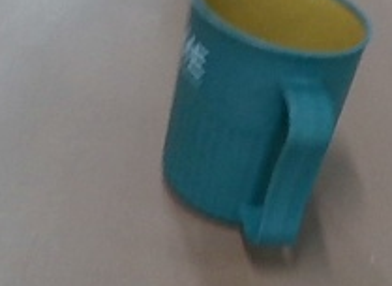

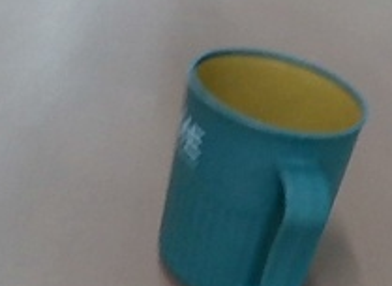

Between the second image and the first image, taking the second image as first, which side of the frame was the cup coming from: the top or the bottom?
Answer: the bottom
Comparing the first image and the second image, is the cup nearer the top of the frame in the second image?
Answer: no
